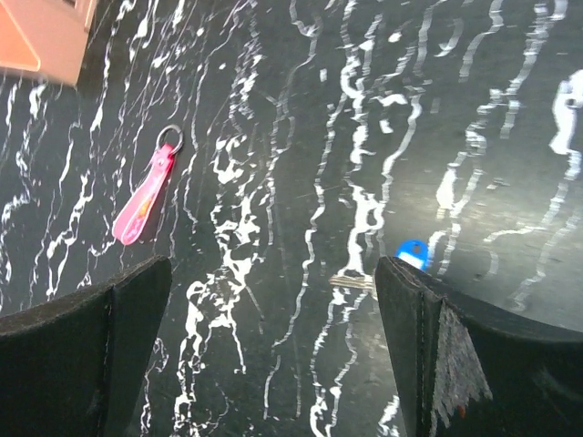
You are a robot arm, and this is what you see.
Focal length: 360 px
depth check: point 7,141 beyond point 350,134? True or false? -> True
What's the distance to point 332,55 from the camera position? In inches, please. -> Approx. 11.3 inches
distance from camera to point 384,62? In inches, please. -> Approx. 10.6 inches
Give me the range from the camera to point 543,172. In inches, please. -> Approx. 8.7 inches
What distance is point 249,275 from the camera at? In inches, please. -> Approx. 12.0 inches
